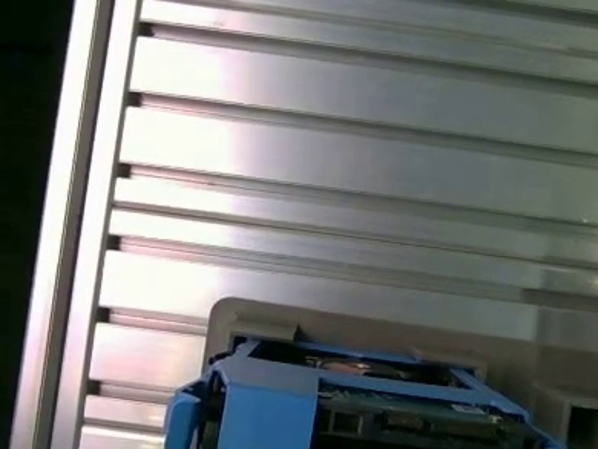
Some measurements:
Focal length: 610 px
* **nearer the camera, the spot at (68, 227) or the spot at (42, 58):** The spot at (68, 227)
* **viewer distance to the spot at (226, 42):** 343 millimeters
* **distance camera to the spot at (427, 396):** 200 millimeters
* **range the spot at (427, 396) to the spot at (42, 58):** 1139 millimeters
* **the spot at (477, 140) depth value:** 332 millimeters
